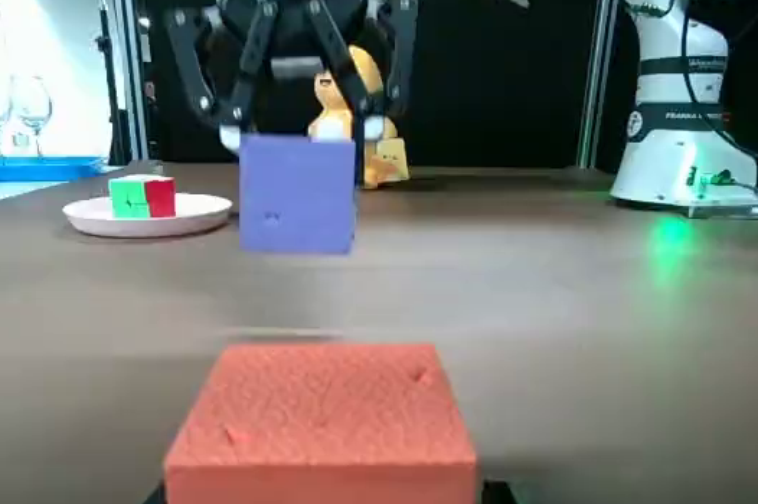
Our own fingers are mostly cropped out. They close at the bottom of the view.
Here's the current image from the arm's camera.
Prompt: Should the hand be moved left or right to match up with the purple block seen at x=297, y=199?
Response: My answer: left.

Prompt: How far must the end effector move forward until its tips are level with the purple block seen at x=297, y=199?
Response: 11.9 centimeters or so.

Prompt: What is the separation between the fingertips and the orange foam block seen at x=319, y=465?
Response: About 5.2 centimeters.

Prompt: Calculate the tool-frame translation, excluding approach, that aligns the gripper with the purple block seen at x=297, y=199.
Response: Go 2.7 centimeters left and 8.9 centimeters up.

